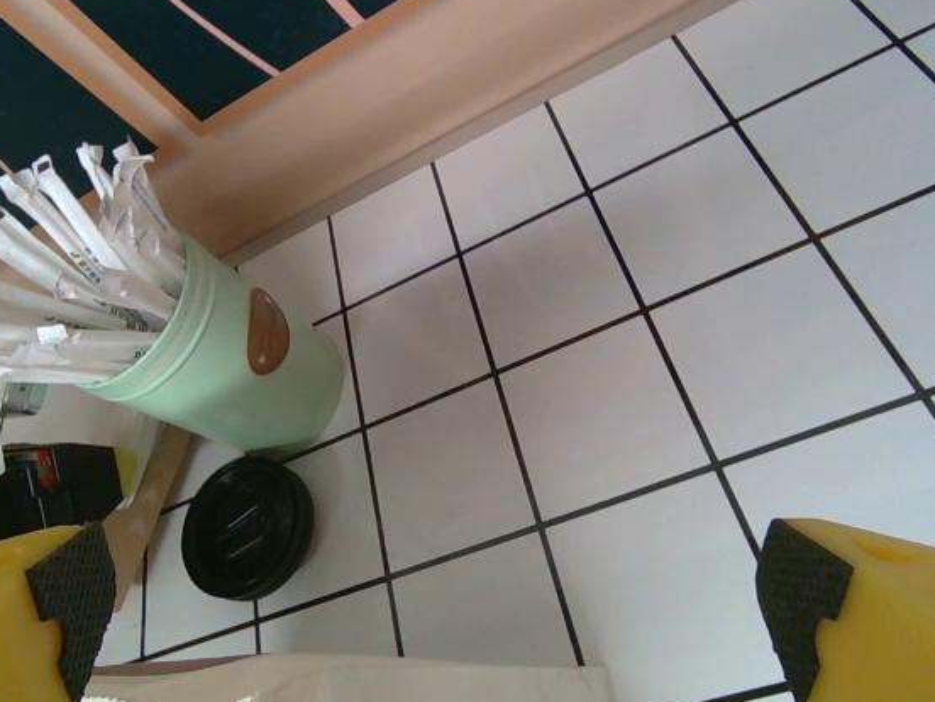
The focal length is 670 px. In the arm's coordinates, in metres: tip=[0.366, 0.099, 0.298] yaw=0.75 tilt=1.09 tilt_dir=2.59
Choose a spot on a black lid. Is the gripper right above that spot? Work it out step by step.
Black lid: at (246, 534)
Spot straight below the gripper: (716, 673)
Error right in the picture ≈ -0.269 m
Error up in the picture ≈ 0.091 m
Picture right, in the arm's axes = (cos(yaw), sin(yaw)) = (cos(0.75), sin(0.75)) = (0.732, 0.682)
Picture up, in the arm's axes = (-sin(yaw), cos(yaw)) = (-0.682, 0.732)
Move = error right × picture right + error up × picture up = -0.269 × (0.732, 0.682) + 0.091 × (-0.682, 0.732) = (-0.259, -0.117) m
New position = tip + move = (0.366, 0.099) + (-0.259, -0.117) = (0.107, -0.018) m
Length of the move = √((-0.259)² + (-0.117)²) = 0.284 m
Lined up (within 0.02 m)? 0.284 ≥ 0.02, so no
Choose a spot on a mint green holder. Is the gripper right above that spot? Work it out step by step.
Mint green holder: at (193, 380)
Spot straight below the gripper: (716, 673)
Error right in the picture ≈ -0.227 m
Error up in the picture ≈ 0.150 m
Picture right, in the arm's axes = (cos(yaw), sin(yaw)) = (cos(0.75), sin(0.75)) = (0.732, 0.682)
Picture up, in the arm's axes = (-sin(yaw), cos(yaw)) = (-0.682, 0.732)
Move = error right × picture right + error up × picture up = -0.227 × (0.732, 0.682) + 0.150 × (-0.682, 0.732) = (-0.268, -0.045) m
New position = tip + move = (0.366, 0.099) + (-0.268, -0.045) = (0.098, 0.054) m
Length of the move = √((-0.268)² + (-0.045)²) = 0.272 m
Lined up (within 0.02 m)? 0.272 ≥ 0.02, so no
